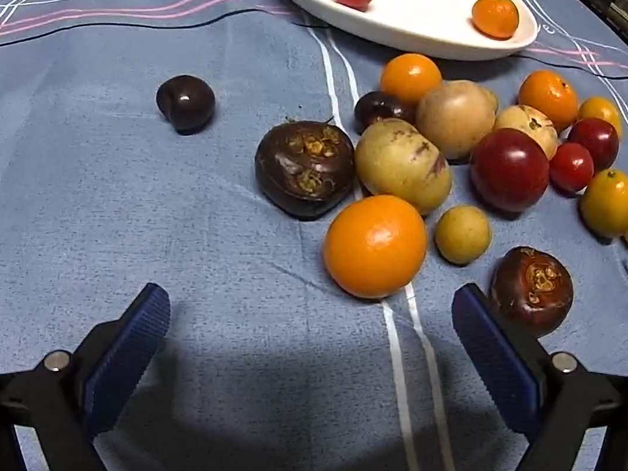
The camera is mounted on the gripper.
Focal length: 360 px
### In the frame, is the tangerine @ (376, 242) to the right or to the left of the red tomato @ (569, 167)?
left

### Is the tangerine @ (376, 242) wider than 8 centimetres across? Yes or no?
no

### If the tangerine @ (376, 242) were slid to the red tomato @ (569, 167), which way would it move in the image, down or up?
up

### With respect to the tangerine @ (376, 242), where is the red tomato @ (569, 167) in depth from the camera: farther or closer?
farther

